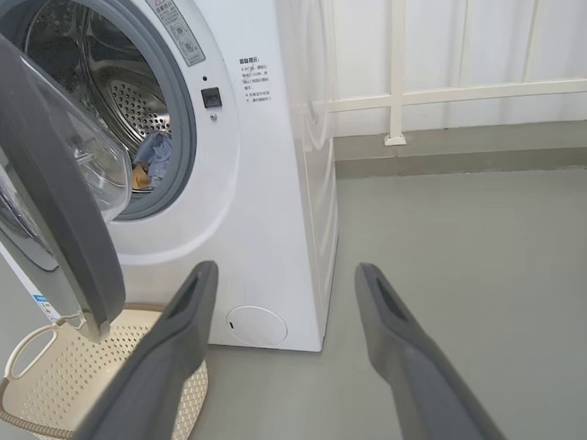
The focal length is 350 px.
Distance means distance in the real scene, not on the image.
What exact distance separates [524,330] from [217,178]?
1.781 ft

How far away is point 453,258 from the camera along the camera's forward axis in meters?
0.758

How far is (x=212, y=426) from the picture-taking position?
508 millimetres

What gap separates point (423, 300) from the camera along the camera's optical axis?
0.667m

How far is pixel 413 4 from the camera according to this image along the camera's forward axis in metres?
0.944

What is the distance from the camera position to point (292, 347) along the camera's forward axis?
576mm

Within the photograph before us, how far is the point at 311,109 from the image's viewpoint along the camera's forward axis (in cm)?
49.6

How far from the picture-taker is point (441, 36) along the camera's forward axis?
979 mm

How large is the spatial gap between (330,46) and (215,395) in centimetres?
90.0

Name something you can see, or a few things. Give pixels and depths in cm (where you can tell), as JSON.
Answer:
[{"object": "white railing", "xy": [496, 88], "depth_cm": 100.5}, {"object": "basket", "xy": [29, 420]}, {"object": "door", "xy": [35, 153], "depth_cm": 20.0}, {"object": "clothes", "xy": [155, 156], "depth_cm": 57.8}]

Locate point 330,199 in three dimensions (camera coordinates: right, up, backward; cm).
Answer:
(7.0, 3.9, -67.9)

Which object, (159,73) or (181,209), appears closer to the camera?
(159,73)

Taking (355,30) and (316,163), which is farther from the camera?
(355,30)

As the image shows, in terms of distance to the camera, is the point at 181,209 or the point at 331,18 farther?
the point at 331,18

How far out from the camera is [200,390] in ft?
1.677

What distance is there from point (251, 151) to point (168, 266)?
9.75 inches

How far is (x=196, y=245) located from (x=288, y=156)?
203 millimetres

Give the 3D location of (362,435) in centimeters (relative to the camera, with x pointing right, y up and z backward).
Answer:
(9.2, -28.8, -47.2)
